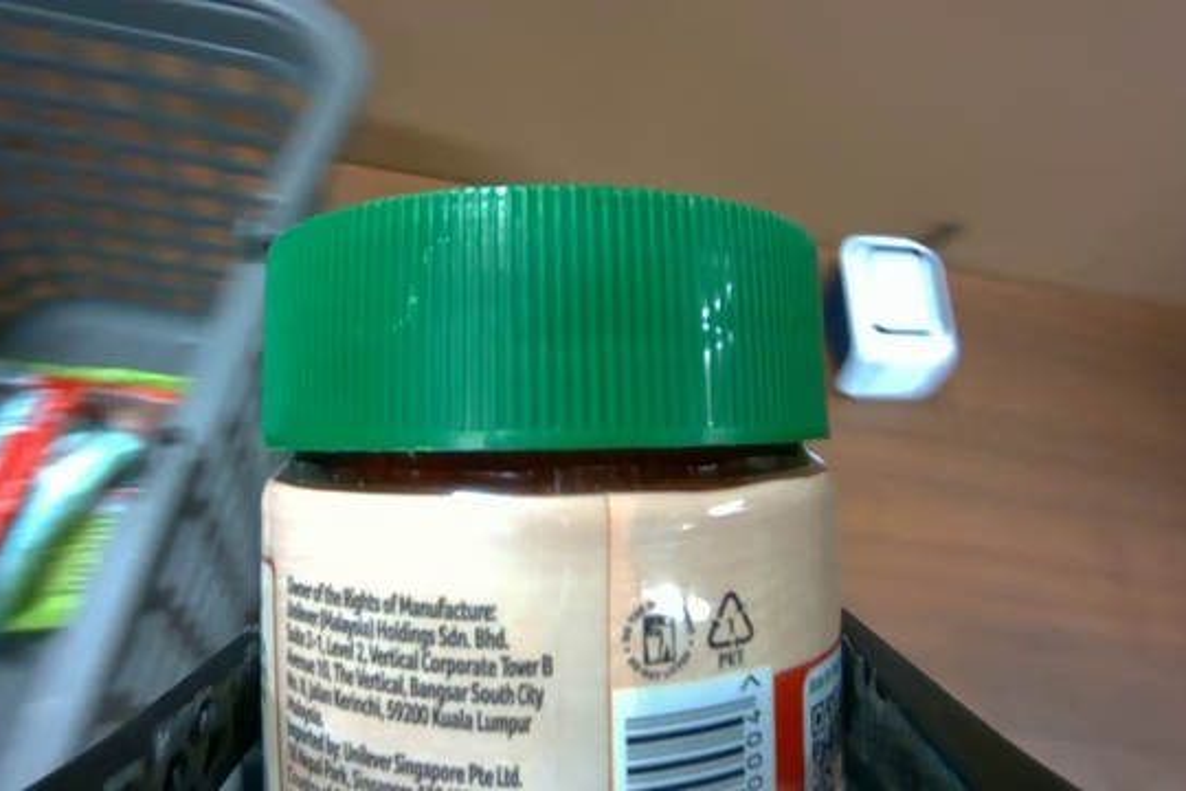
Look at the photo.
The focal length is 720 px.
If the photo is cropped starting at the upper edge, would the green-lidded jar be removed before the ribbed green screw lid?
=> no
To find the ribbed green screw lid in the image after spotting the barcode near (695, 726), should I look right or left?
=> left
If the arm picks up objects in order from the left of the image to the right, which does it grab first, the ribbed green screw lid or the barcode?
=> the ribbed green screw lid
